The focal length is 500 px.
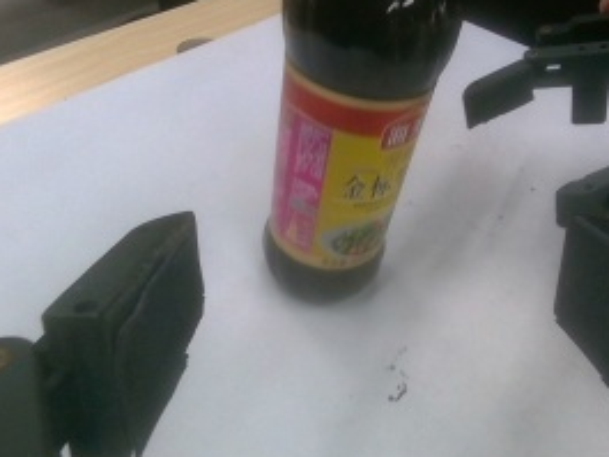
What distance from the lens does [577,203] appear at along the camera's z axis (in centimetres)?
19.1

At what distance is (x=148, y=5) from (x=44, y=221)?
185.4 cm

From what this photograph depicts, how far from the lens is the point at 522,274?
303 millimetres

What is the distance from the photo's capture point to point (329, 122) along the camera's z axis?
18.2 centimetres

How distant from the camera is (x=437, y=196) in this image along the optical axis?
0.343m

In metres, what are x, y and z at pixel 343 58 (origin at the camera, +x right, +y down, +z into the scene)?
(0.013, -0.057, 0.163)

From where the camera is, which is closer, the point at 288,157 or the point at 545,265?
the point at 288,157

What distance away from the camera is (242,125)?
1.213ft

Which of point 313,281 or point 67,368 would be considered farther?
point 313,281

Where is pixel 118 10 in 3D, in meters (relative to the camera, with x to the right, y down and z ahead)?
(-0.678, -0.799, 1.817)

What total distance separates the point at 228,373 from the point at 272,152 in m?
0.166

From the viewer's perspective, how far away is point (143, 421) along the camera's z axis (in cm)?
7.5

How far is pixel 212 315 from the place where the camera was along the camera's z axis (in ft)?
0.850

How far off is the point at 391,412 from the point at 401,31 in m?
0.170

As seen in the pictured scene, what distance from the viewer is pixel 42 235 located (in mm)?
281

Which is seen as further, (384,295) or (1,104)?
(1,104)

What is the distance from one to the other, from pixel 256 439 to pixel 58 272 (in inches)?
5.34

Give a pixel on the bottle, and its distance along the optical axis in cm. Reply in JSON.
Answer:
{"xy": [355, 109], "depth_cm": 17.5}
